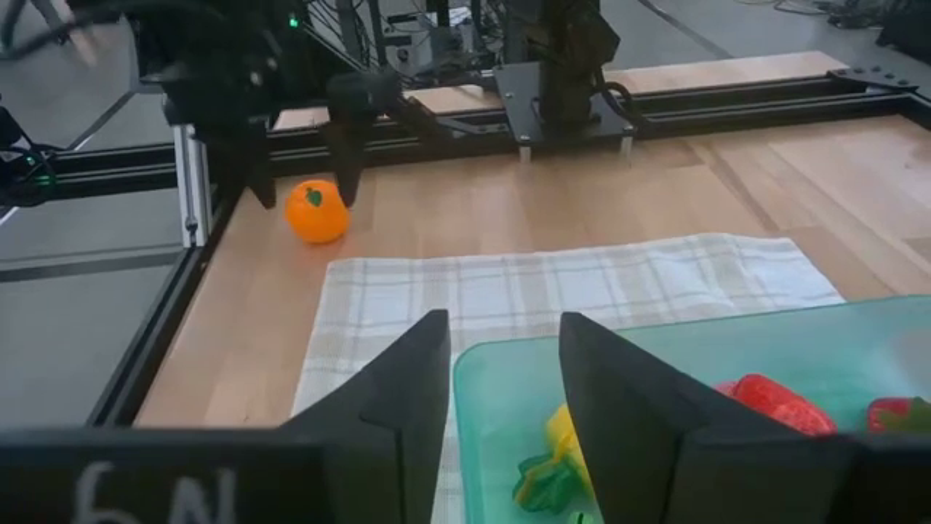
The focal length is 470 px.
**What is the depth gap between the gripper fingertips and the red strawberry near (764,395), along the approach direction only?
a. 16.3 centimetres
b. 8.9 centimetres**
b.

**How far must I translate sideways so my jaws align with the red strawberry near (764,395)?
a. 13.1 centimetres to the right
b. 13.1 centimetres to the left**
a.

